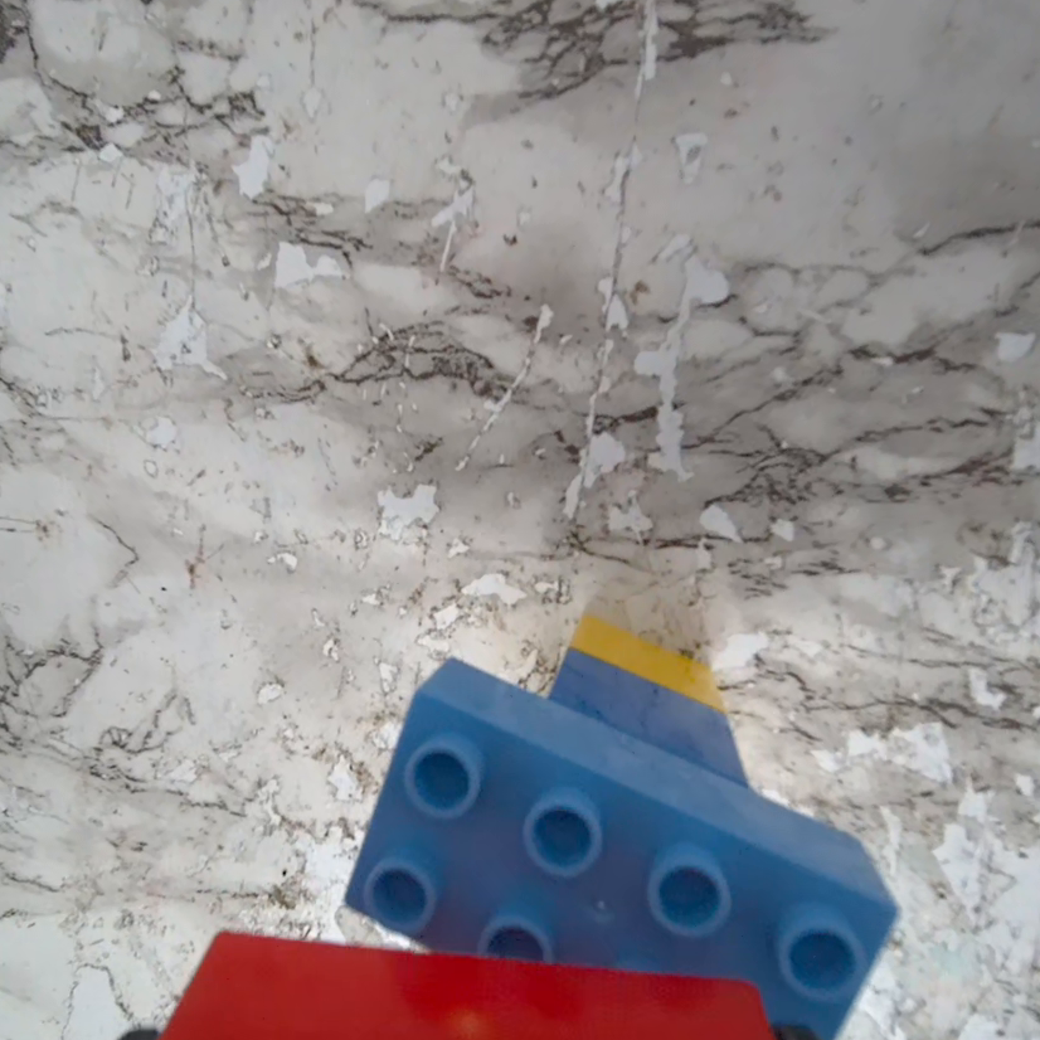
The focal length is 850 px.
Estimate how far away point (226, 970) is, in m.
0.08
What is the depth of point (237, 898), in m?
0.23
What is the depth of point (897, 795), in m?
0.19
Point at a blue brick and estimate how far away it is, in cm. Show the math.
Location: (557, 841)
Edge pixels: (387, 780), (866, 976)
Size in the image = √((866 - 387)² + (976 - 780)²) = 518 px
Real size ≈ 6.2 cm
Distance from the camera = focal length × real size / size in the image = 850 × 6.2 / 518 = 10.2 cm
